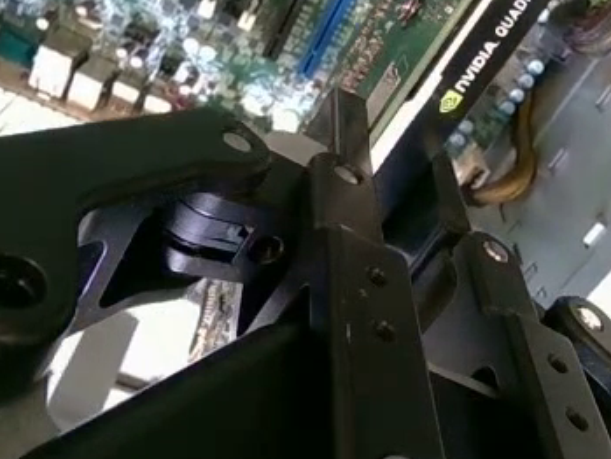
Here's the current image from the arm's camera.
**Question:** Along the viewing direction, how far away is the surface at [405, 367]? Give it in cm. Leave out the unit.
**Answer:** 7.9

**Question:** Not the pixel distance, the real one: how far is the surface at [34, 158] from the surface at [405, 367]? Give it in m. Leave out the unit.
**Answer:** 0.050

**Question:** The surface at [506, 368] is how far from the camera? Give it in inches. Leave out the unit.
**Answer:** 3.6

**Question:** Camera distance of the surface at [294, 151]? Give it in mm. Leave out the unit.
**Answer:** 128

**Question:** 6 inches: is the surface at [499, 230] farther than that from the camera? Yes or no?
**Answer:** Yes.

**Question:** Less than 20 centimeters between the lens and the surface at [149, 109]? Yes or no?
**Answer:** No.

